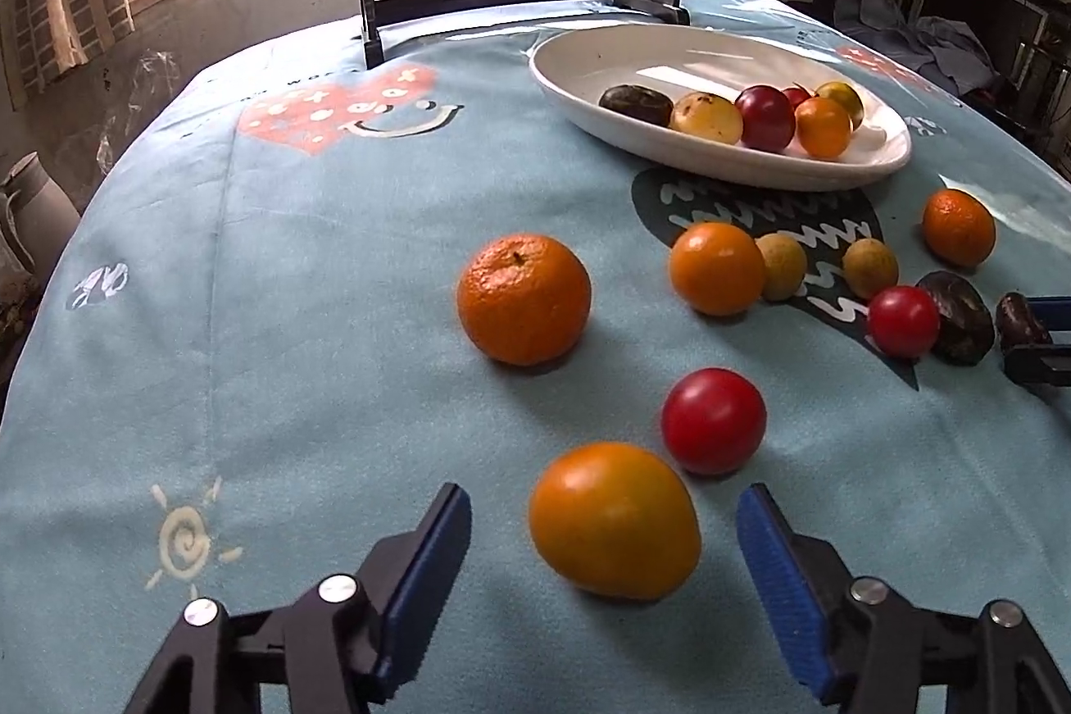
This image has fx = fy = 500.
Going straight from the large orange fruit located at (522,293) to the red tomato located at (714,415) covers 6.6 centimeters.
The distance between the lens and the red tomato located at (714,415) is 13.2 centimeters.
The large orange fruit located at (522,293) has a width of 4.3 centimeters.
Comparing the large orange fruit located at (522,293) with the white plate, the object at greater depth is the white plate.
